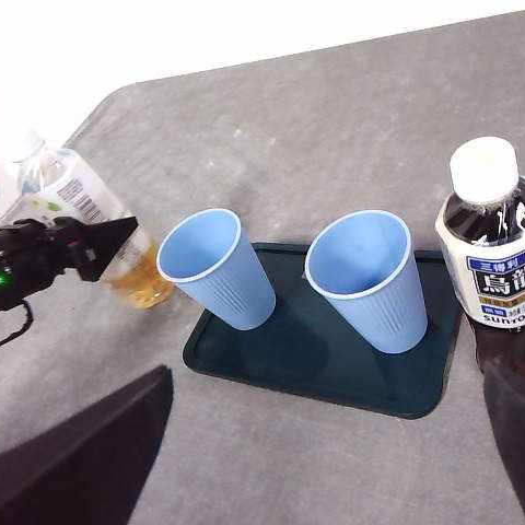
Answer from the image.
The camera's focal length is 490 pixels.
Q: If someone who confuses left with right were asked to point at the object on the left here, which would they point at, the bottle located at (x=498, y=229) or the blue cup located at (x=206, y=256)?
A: The bottle
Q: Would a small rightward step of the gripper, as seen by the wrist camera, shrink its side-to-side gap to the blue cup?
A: No
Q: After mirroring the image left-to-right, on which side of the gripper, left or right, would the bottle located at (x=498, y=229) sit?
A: Left
